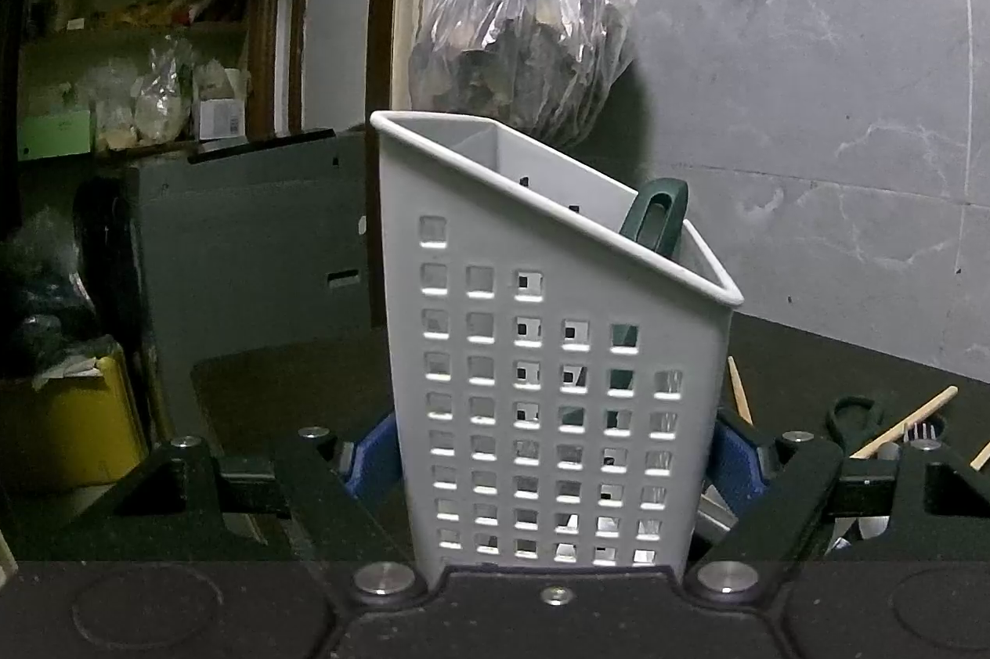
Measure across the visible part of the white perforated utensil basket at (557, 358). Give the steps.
Physical size ≈ 6.2 cm
Opposite edges: (390, 347), (727, 336)
Size in pixels = √((727 − 390)² + (347 − 336)²) = 337 px
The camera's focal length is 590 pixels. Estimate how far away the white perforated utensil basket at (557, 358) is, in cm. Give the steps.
Distance = focal length × physical size / size in pixels = 590 × 6.2 / 337 = 10.9 cm
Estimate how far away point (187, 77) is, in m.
1.471
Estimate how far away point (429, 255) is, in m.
0.100
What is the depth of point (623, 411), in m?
0.106
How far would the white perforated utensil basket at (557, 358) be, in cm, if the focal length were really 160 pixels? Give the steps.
Distance = focal length × physical size / size in pixels = 160 × 6.2 / 337 = 2.9 cm
